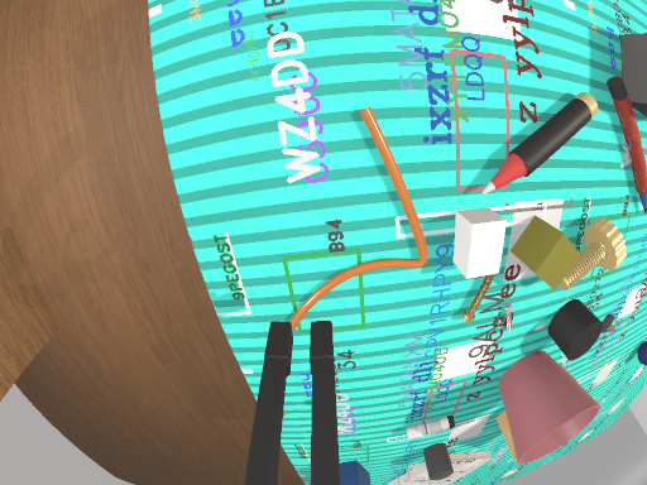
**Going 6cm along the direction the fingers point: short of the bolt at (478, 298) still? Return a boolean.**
False

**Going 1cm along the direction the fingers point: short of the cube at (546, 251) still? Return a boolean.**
True

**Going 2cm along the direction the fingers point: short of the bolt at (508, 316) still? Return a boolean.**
True

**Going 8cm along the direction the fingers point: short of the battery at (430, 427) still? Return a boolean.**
False

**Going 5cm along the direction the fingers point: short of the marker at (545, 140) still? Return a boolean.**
False

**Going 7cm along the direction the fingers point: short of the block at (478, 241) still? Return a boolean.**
False

